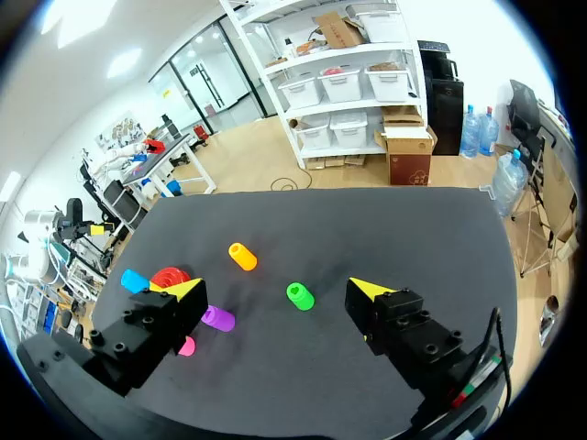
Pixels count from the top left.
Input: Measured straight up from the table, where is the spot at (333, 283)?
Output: 0.0 centimetres
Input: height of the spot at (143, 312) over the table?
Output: 23.2 centimetres
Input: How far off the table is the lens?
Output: 27.8 centimetres
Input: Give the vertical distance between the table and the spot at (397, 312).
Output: 19.1 centimetres
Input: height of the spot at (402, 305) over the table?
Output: 19.3 centimetres
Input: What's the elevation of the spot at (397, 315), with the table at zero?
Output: 19.0 centimetres
